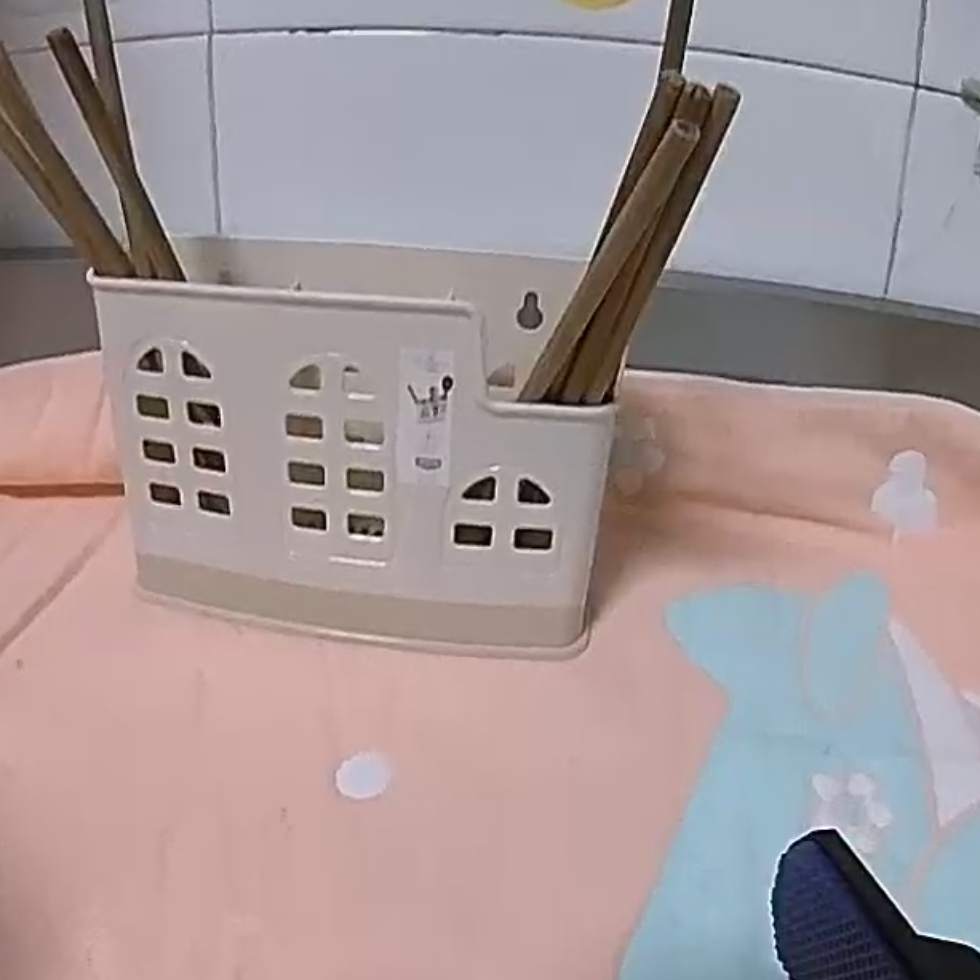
[request] At a 45cm opening, is the cream plastic utensil holder seen at 326,458 too wide for the gripper fingers?
[reply] No.
[request] Must the cream plastic utensil holder seen at 326,458 go left or right to be in the horizontal centre of the picture?
[reply] Right.
